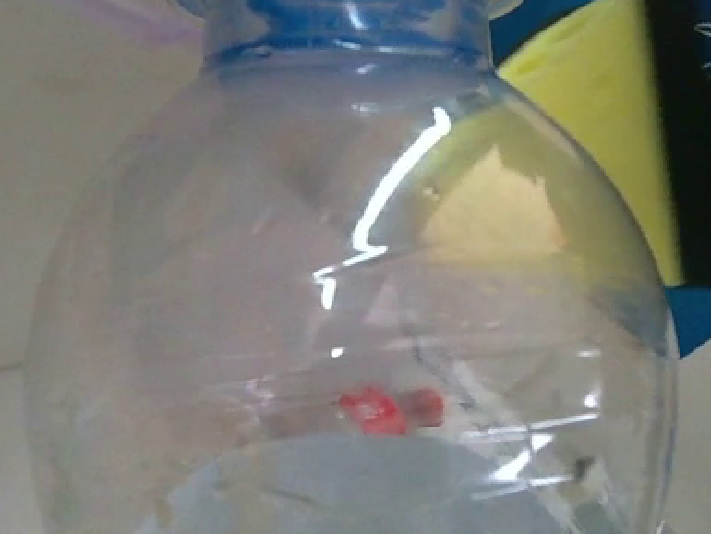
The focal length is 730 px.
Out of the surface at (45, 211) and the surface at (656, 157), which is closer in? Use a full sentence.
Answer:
Comparing the surface at (45, 211) with the surface at (656, 157), the nearer to the camera is the surface at (656, 157).
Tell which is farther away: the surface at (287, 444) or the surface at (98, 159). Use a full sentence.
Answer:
Between the surface at (287, 444) and the surface at (98, 159), the greater distance from the camera belongs to the surface at (98, 159).
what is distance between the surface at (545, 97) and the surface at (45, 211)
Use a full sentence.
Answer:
The segment joining the surface at (545, 97) and the surface at (45, 211) has a length of 21.7 centimeters.
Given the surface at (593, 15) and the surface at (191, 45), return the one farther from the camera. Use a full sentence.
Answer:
Out of the surface at (593, 15) and the surface at (191, 45), the one further from the camera is the surface at (191, 45).
